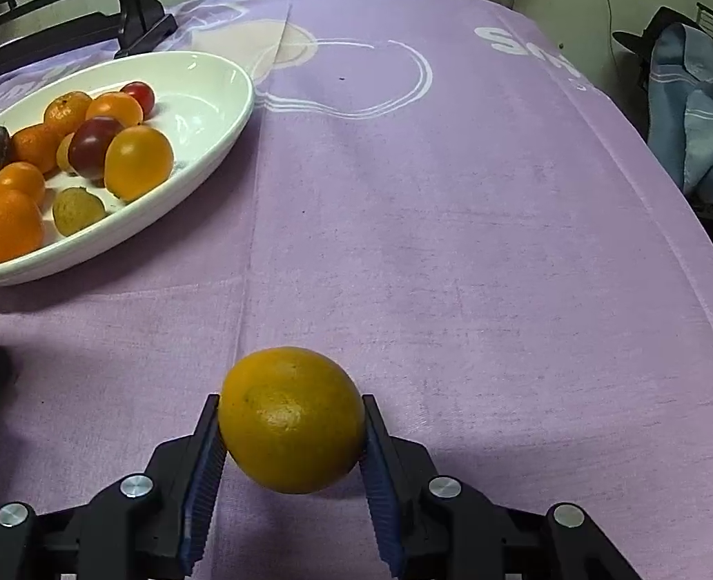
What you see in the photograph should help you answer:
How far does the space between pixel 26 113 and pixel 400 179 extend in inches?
12.61

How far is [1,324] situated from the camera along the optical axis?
15.9 cm

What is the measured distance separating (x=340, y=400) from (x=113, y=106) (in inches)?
9.60

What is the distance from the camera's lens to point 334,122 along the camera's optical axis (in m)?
0.250

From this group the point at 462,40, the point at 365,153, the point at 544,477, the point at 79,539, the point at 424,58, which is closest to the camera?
the point at 79,539

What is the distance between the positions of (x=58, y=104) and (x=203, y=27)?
22.2 cm

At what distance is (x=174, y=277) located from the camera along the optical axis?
18.0 centimetres

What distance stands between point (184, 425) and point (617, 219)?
0.782ft

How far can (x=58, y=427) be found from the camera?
132mm

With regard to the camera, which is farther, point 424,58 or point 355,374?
point 424,58

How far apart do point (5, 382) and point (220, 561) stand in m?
0.125

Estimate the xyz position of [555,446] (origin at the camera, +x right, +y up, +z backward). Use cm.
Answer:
(7.3, -5.4, -13.3)

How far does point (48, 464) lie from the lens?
0.122m

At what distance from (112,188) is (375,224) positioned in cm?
13.7

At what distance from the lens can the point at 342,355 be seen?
15.6 cm

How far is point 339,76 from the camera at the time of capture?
292 millimetres

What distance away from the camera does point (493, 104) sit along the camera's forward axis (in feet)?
0.880

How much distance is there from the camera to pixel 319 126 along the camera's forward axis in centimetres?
24.7

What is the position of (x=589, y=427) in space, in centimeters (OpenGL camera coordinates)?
(8.9, -5.0, -13.6)

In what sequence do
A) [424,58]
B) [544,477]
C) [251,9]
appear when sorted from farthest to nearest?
[251,9]
[424,58]
[544,477]

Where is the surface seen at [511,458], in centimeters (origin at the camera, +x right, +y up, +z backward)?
(5.5, -5.6, -13.1)

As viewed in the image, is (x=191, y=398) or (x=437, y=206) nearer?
(x=191, y=398)
